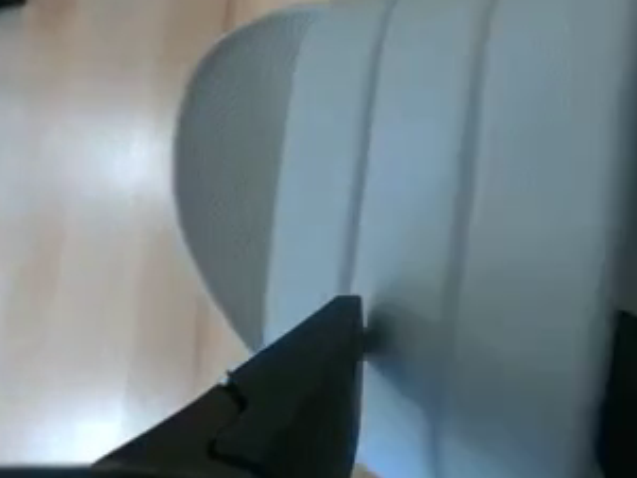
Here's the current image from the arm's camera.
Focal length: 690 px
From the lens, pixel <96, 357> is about 10.1 inches away.
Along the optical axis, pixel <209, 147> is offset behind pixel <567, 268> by 3.7 inches.
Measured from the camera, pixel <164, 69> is 9.5 inches away.
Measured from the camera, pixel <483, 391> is 3.7 inches away.
